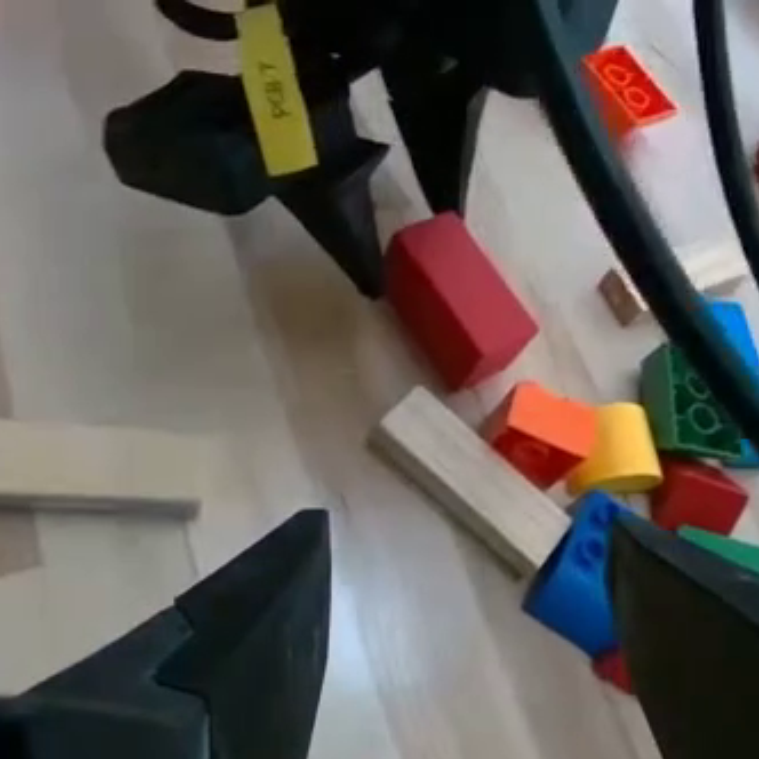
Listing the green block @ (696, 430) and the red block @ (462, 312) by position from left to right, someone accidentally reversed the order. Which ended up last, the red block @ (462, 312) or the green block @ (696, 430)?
the red block
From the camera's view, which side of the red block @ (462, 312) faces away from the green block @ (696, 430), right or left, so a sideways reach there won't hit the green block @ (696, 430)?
left
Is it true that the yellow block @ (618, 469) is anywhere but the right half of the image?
no
